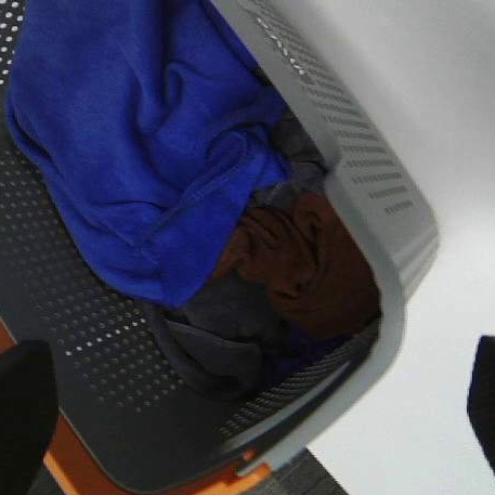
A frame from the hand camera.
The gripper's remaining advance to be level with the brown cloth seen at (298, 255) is 10 inches.
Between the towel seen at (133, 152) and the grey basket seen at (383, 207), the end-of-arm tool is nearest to the grey basket.
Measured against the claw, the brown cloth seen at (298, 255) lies right.
